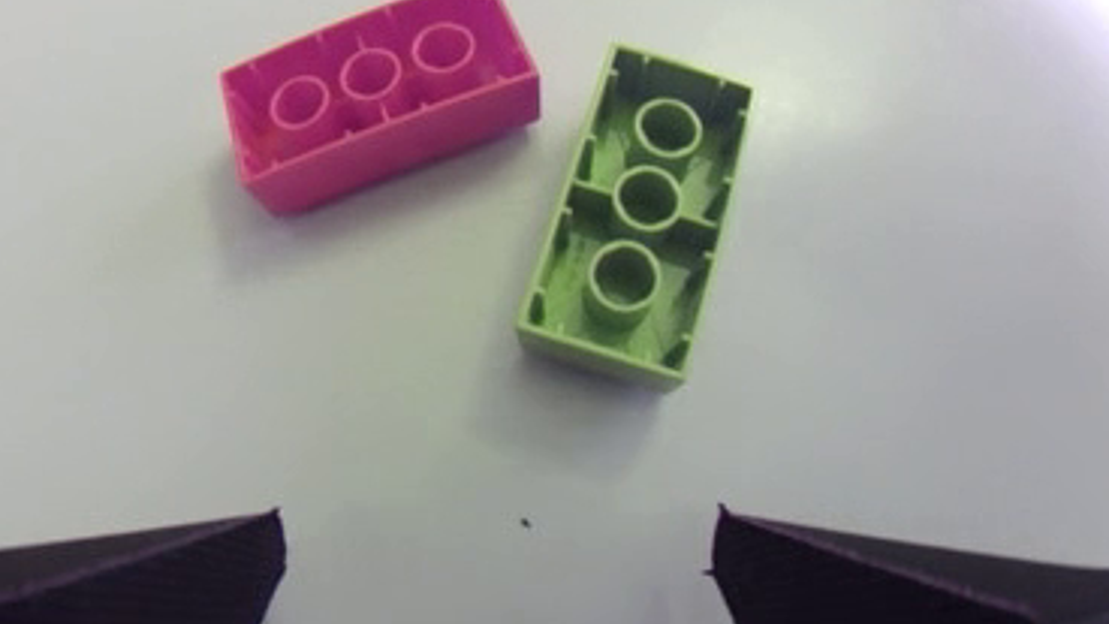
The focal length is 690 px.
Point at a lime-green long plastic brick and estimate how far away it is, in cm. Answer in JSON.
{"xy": [616, 299], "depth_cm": 13.0}
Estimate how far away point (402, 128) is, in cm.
13.0
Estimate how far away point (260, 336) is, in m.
0.146
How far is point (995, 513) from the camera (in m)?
0.125
